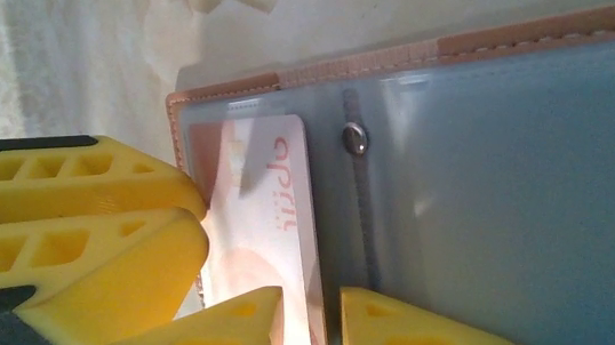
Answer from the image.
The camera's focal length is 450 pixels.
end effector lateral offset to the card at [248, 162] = Left 0.6 inches
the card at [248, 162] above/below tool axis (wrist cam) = Up 0.7 inches
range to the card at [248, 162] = 4.5 inches
